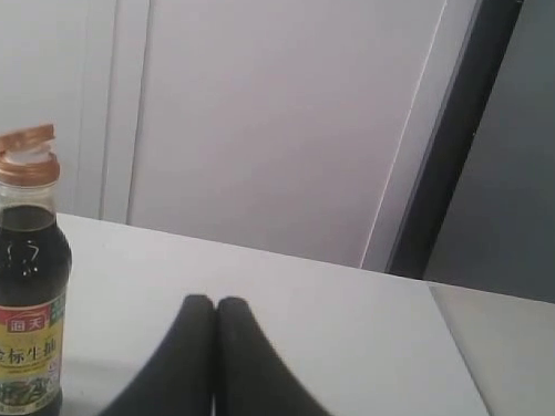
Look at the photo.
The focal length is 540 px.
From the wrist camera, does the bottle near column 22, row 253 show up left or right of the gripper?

Left.

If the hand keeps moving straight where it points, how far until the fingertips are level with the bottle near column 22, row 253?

About 22.8 centimeters.

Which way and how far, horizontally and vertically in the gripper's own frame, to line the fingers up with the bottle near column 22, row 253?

Left 12.5 centimeters, down 9.3 centimeters.

